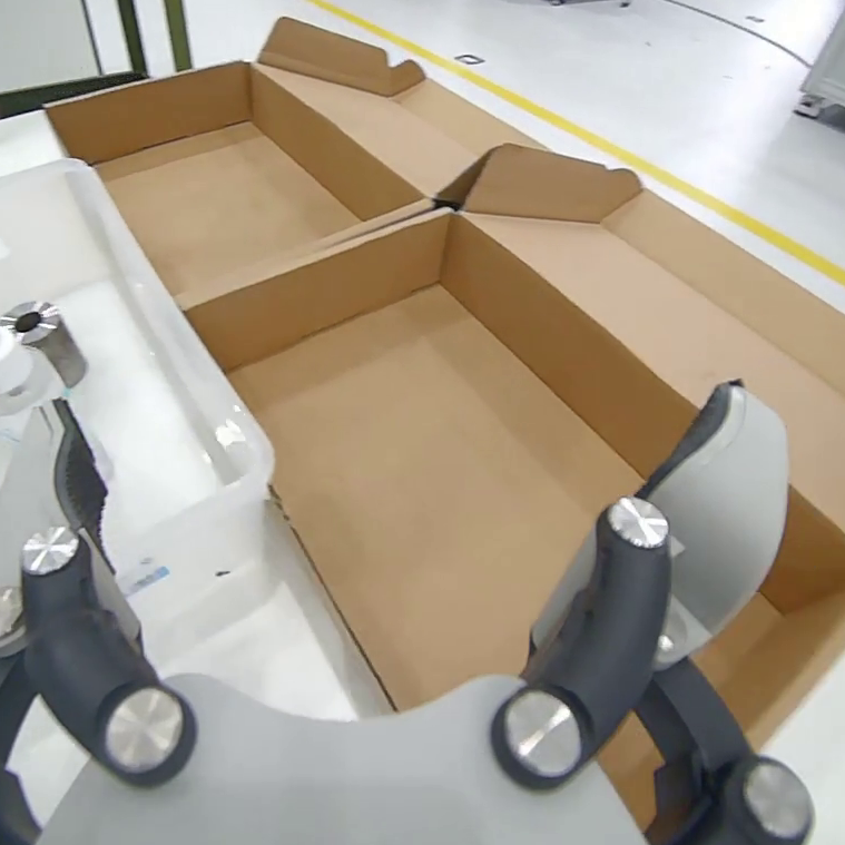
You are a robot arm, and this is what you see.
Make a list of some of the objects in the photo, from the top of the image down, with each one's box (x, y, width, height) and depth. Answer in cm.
open cardboard box: [47, 19, 490, 276], 52.8 cm
small metal part: [607, 497, 61, 52], 8.2 cm
small metal part: [21, 525, 58, 51], 8.1 cm
small metal part: [105, 687, 80, 88], 5.6 cm
small metal part: [503, 688, 79, 91], 5.5 cm
small metal part: [743, 758, 70, 83], 6.1 cm

